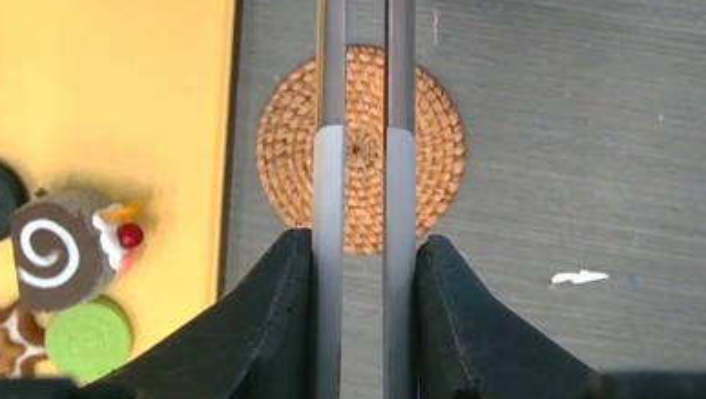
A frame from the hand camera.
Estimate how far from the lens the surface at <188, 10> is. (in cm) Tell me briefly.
From where the picture was taken, the surface at <188, 10> is about 40.2 cm away.

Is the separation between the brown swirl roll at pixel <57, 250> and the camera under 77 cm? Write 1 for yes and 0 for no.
1

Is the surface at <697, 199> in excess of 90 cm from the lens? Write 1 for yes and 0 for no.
0

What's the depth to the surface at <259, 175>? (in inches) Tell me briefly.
Along the camera's viewing axis, the surface at <259, 175> is 16.3 in out.

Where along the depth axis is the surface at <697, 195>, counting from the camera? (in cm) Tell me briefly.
The surface at <697, 195> is at a depth of 39.8 cm.

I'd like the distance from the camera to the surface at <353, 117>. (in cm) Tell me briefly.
The range from the camera to the surface at <353, 117> is 40.2 cm.

